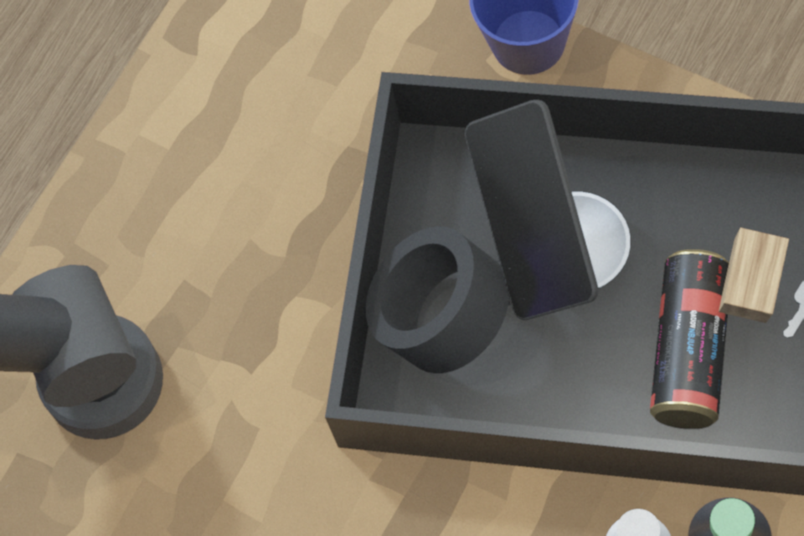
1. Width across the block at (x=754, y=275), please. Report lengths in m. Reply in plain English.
0.04m or so.
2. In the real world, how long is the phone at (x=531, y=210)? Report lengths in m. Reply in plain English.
It comes to about 0.16m.
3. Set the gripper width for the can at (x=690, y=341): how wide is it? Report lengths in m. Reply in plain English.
My estimate is 0.05m.
